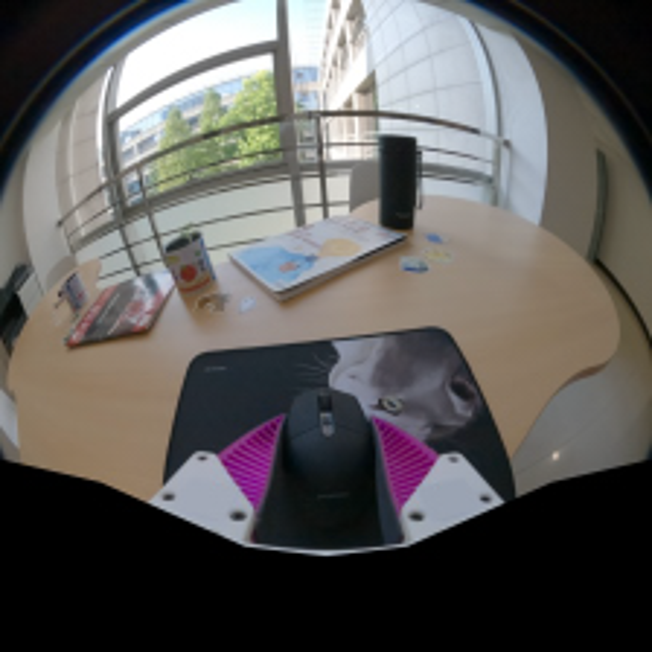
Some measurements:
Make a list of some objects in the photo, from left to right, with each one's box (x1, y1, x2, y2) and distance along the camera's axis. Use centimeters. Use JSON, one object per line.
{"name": "red magazine", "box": [67, 271, 175, 346], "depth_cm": 36.2}
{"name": "black mouse pad", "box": [163, 329, 515, 501], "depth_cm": 22.6}
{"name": "white mug", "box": [163, 233, 215, 294], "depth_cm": 33.8}
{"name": "white book", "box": [230, 215, 408, 300], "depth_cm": 39.7}
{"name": "small sticker", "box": [239, 297, 256, 314], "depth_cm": 34.4}
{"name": "gray chair", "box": [349, 160, 378, 210], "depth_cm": 105.7}
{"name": "black tumbler", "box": [378, 134, 422, 230], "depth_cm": 41.1}
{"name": "small sticker", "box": [402, 256, 428, 274], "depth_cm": 39.9}
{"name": "small sticker", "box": [422, 247, 454, 262], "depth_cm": 42.0}

